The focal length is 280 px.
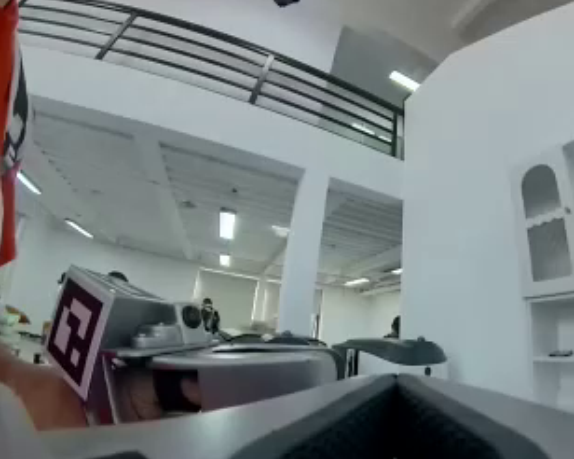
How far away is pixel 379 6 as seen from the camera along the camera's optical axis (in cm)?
308.2

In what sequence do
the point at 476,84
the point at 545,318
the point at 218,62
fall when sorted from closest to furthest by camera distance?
the point at 545,318, the point at 476,84, the point at 218,62

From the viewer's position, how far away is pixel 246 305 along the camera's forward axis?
20.006ft

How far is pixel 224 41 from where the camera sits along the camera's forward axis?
2455 millimetres

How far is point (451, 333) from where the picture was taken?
133.7cm

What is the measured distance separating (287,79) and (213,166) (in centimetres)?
102.2

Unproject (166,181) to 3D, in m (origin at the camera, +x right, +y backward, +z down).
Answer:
(-1.222, -2.961, -0.463)

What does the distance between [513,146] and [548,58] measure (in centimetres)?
56.9

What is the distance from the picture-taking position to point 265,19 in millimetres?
2843

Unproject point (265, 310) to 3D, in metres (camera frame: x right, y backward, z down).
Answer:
(-0.499, -6.108, 1.698)

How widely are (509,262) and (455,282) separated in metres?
0.395

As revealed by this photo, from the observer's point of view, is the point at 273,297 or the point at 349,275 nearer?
the point at 349,275

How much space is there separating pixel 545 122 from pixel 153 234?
5.237 metres

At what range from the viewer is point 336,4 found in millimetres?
3031

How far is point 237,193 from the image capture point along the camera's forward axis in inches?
118.26

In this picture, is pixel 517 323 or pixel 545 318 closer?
pixel 545 318

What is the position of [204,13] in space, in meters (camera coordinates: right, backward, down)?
(-1.043, -2.730, -2.213)

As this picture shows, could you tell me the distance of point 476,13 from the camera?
277.4 centimetres

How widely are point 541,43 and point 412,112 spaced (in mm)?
1378

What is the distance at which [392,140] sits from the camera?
2.456m

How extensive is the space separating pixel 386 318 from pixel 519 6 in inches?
231.51

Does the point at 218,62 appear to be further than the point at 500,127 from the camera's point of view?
Yes

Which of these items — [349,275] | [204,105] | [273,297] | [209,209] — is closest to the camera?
[204,105]
